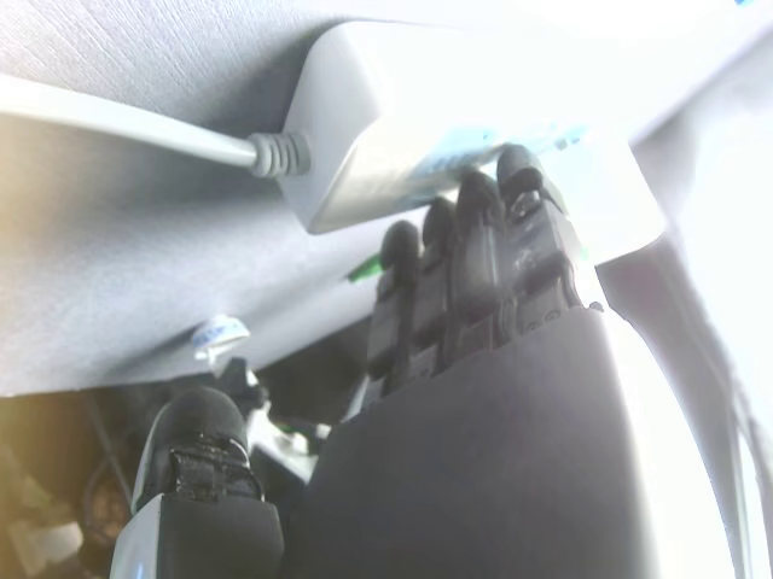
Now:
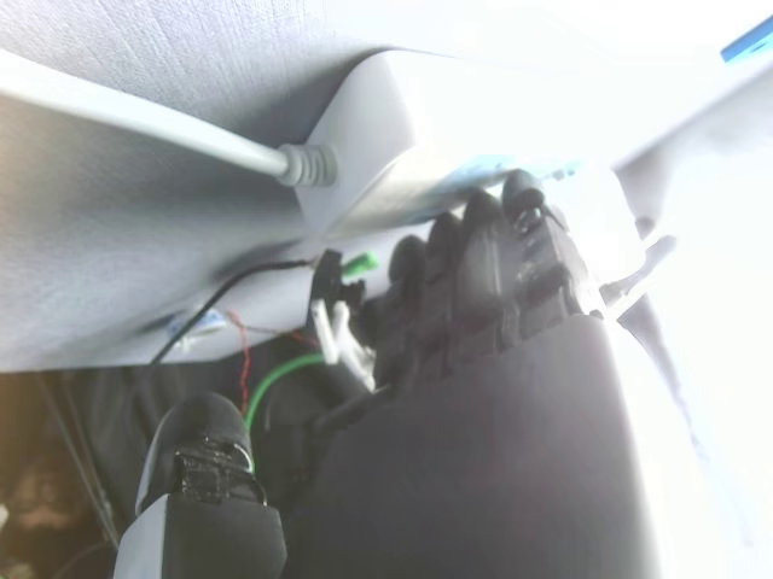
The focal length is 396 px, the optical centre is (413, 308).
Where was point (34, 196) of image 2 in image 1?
[20, 209]
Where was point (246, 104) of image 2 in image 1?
[208, 95]
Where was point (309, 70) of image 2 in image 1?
[265, 51]
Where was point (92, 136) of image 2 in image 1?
[59, 143]
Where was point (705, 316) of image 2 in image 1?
[753, 287]
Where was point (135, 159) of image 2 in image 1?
[110, 164]
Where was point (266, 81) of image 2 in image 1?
[221, 67]
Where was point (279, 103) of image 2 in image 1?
[242, 91]
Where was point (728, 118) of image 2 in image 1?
[756, 70]
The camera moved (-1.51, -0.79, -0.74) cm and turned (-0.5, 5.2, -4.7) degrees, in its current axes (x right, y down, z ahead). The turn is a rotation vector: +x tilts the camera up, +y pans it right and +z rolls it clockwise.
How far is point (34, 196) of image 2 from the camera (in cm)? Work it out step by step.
Match in image 1: (20, 209)
Lens distortion: too large to triangulate
Estimated depth: about 11.0 cm
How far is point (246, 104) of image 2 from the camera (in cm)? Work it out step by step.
Match in image 1: (208, 95)
Lens distortion: small
Corrected for the turn = (208, 95) rotated by (0.5, -5.2, 4.7) degrees = (179, 61)
Parallax in x = 179 - 246 = -67 px
Pixels from centre = 179 - 413 = -234 px
Depth = (focal length * move right - pixels from centre * move ahead) / parallax = (396 * (-1.51) - (-234) * (-0.74)) / (-67) = (-597.96 - 173.16) / (-67) = -771.12 / (-67) = 11.5 cm
